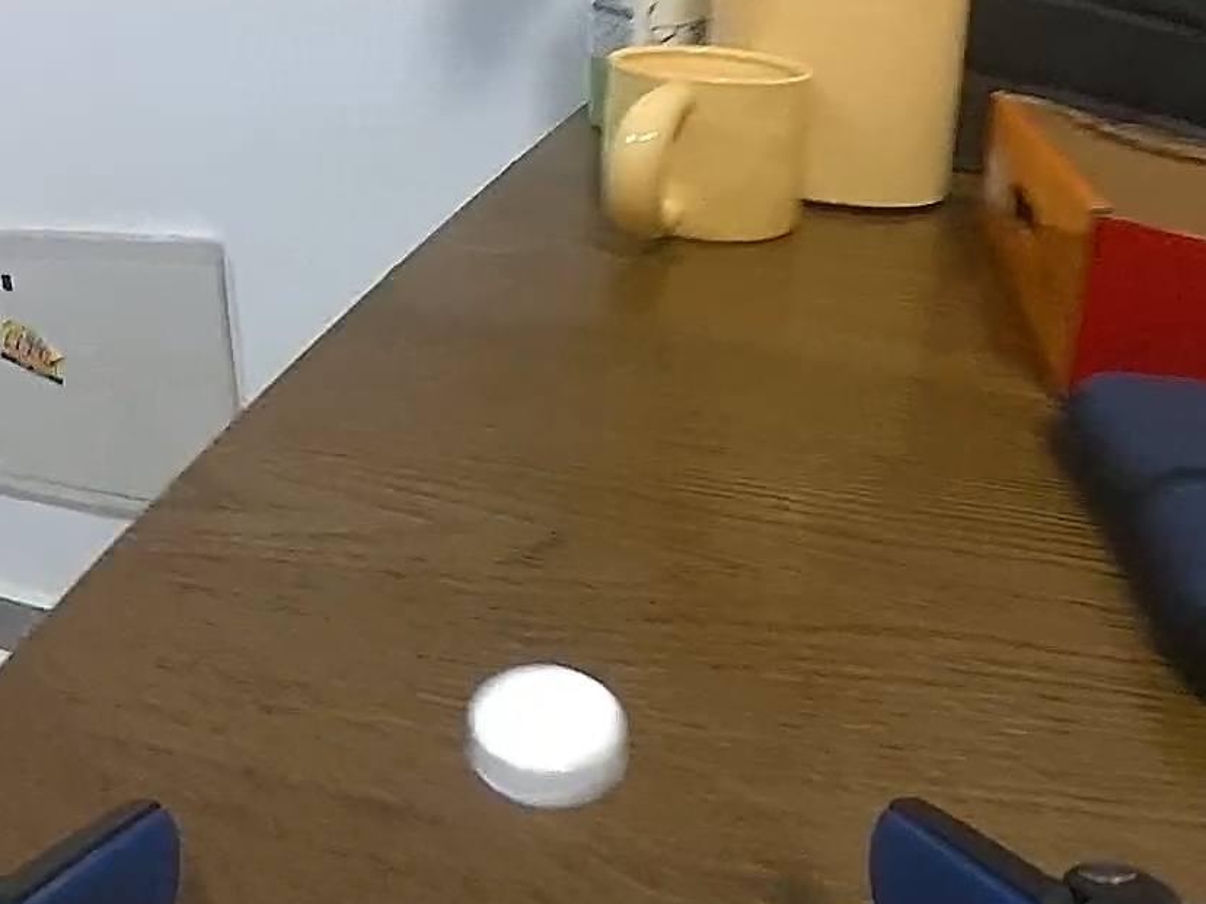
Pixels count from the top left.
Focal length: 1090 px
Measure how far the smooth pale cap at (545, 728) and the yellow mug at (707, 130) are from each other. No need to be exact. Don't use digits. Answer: three hundred twenty-seven millimetres
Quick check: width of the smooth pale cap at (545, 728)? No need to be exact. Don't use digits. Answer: thirty millimetres
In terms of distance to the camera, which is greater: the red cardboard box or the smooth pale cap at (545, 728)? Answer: the red cardboard box
